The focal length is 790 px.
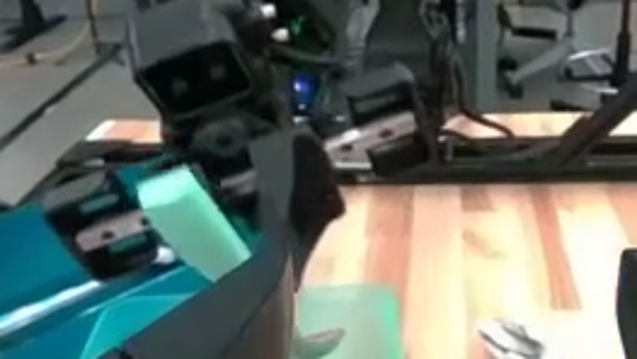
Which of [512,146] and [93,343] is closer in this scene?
[93,343]

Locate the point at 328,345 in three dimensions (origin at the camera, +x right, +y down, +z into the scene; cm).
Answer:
(0.8, 10.8, 52.2)

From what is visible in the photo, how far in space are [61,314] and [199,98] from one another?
0.317 metres

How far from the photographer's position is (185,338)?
79 mm

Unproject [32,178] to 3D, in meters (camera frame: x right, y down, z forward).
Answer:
(-1.006, -0.008, 2.873)

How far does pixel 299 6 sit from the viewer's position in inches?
17.29

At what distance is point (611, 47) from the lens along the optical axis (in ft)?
10.596

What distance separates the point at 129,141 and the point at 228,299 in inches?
32.33

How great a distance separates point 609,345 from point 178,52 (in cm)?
36.3

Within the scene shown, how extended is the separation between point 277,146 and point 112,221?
92mm

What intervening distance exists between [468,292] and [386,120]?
272 mm

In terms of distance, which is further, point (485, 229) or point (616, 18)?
point (616, 18)

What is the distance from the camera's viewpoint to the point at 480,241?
66.9 centimetres

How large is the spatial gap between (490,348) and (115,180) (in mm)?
285

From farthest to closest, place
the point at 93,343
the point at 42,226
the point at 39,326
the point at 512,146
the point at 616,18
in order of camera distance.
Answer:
the point at 616,18 > the point at 512,146 > the point at 42,226 > the point at 39,326 > the point at 93,343

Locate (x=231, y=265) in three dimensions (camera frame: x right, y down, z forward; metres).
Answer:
(-0.030, 0.030, 0.286)

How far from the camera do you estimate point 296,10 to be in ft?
1.447

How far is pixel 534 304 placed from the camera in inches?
22.77

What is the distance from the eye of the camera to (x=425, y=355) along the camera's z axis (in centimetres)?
53.9

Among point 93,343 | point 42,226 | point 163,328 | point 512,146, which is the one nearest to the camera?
point 163,328

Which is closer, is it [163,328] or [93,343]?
[163,328]

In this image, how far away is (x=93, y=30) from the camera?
175.40 inches

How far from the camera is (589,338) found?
1.761 ft
